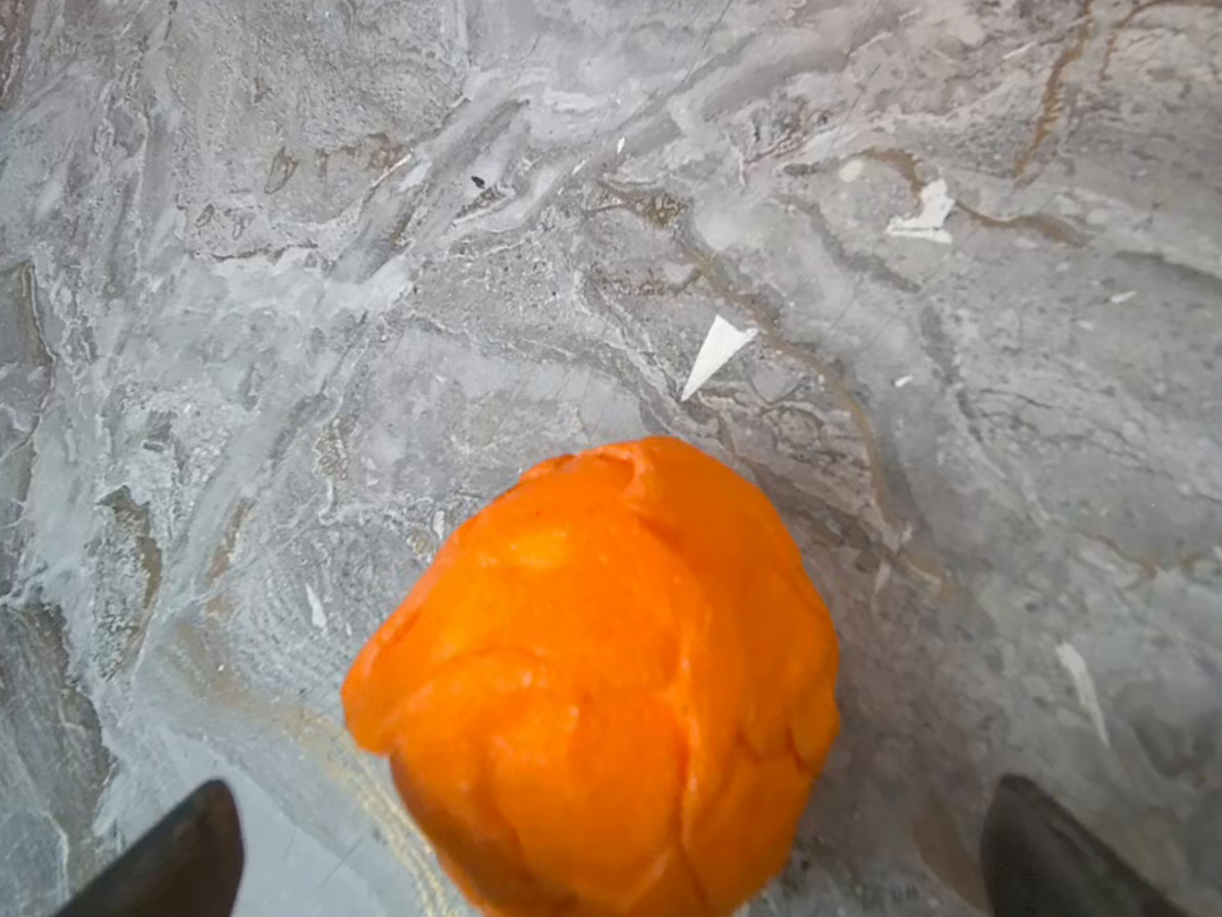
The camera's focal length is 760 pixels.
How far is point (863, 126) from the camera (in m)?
0.165
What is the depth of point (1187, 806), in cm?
10.6
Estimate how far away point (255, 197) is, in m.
0.256
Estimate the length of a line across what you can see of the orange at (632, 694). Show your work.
Physical size ≈ 5.7 cm
Edges: (434, 851), (802, 560)
Size in pixels = √((802 − 434)² + (851 − 560)²) = 469 px
